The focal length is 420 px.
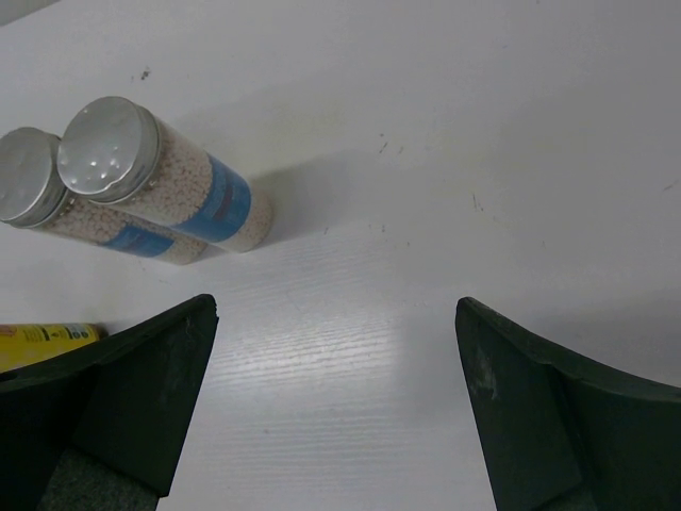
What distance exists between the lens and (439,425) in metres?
0.283

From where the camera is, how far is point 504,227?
0.296 m

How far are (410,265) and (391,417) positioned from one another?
10.9 cm

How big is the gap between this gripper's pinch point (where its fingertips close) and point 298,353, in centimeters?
18.5

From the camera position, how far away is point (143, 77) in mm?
428

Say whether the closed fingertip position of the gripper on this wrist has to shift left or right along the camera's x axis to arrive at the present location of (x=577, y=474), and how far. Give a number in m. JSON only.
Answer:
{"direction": "right", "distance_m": 0.043}

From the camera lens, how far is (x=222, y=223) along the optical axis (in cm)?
29.1

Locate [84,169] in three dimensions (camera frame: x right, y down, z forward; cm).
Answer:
(-14.0, -4.4, 21.8)

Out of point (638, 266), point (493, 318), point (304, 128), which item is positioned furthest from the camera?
point (304, 128)

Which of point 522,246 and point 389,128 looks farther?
point 389,128

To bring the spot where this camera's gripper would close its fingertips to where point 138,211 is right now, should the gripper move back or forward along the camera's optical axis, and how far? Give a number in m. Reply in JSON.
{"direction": "forward", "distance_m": 0.091}

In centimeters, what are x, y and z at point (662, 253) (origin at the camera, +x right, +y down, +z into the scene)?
(20.0, 0.1, 26.5)

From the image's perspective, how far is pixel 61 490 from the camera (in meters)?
0.076

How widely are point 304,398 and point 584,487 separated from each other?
0.266 meters

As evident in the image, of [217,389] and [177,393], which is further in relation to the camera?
[217,389]

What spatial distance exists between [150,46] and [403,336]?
39.5 centimetres

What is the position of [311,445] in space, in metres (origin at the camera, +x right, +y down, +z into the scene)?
(-0.028, 0.141, 0.304)

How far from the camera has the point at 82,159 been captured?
0.721 feet

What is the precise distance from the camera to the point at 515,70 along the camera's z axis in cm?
31.6

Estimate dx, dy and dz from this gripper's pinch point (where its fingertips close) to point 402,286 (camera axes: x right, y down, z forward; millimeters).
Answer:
(45, 6, 159)

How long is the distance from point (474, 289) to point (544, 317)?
0.049 meters

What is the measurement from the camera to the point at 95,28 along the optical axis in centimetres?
46.5

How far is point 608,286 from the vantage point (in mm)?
270

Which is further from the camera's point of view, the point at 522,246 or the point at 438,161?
the point at 438,161

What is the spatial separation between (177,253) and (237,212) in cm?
8.1

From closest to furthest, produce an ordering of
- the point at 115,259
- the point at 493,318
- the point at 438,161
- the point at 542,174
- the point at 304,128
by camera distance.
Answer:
the point at 493,318 < the point at 542,174 < the point at 438,161 < the point at 304,128 < the point at 115,259

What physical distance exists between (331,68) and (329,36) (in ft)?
0.108
